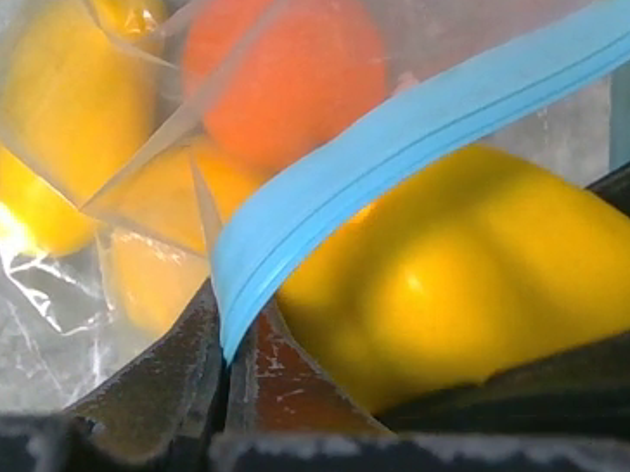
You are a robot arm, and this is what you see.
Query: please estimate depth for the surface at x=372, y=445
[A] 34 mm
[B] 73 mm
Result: A
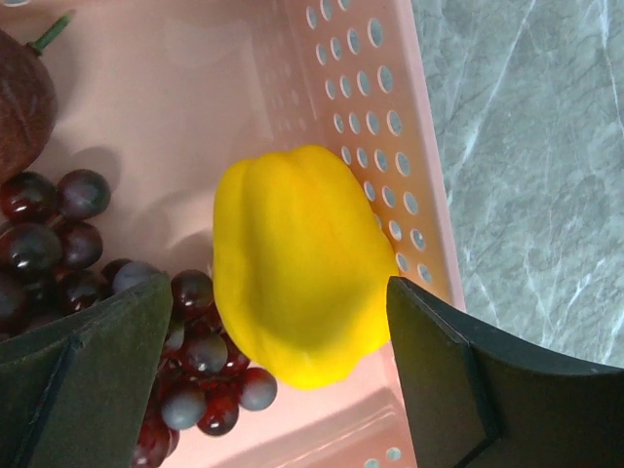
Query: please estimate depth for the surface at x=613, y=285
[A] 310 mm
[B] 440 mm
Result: A
